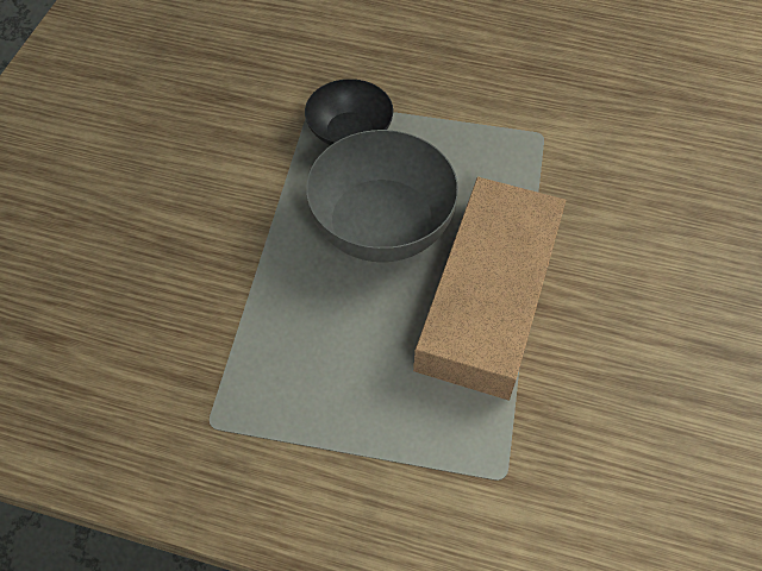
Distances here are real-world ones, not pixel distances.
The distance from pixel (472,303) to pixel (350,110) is 31.7 centimetres.
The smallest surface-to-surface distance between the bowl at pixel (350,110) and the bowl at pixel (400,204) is 1.5 centimetres.
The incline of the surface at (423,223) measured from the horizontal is 0 degrees.
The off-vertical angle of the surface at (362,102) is 47 degrees.
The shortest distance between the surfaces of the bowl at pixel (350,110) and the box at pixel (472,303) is 12.2 centimetres.
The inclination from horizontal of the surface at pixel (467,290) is 0 degrees.
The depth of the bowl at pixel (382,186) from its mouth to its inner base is 5.4 centimetres.
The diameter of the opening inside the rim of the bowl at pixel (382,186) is 15.1 centimetres.
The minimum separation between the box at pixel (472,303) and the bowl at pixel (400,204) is 1.0 centimetres.
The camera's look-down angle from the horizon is 58 degrees.
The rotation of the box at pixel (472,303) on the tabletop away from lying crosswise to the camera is 71 degrees.
